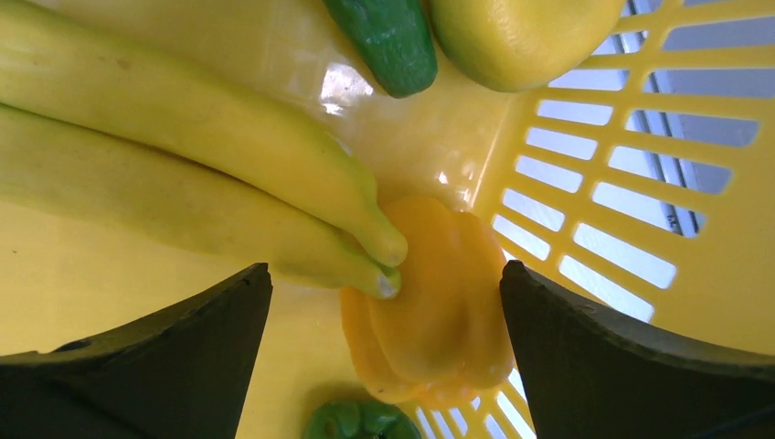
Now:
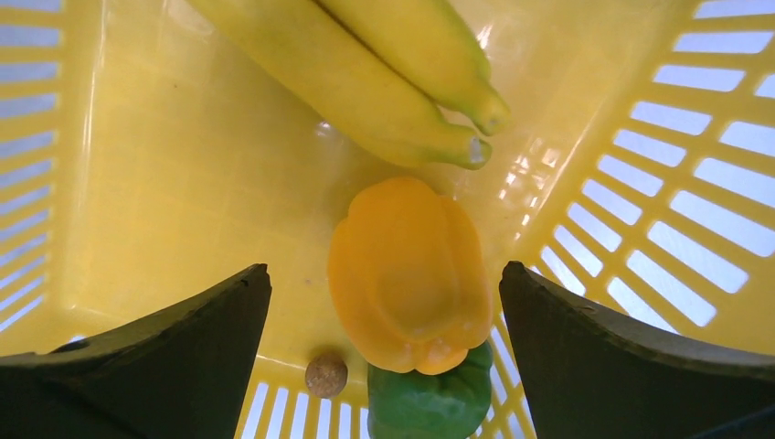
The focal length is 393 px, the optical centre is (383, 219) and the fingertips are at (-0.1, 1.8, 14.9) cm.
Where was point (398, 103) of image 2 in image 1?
[296, 239]
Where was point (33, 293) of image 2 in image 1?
out of view
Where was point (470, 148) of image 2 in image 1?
[380, 285]
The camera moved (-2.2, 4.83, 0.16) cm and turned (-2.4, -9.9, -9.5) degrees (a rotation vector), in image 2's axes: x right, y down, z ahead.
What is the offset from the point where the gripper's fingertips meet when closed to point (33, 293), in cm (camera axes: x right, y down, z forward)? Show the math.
Match in image 1: out of view, so can't triangulate
Estimated depth ≈ 21.7 cm
Right of the camera = (x − centre x) × depth / focal length = (33 − 383) × 21.7 / 393 = -19.3 cm
Down from the camera = (y − centre y) × depth / focal length = (293 − 219) × 21.7 / 393 = 4.1 cm
Offset = (right, down, depth) − fingertips = (-19.3, 4.1, 21.7) − (-0.1, 1.8, 14.9) = (-19.2, 2.3, 6.8) cm
Between the fingers? no
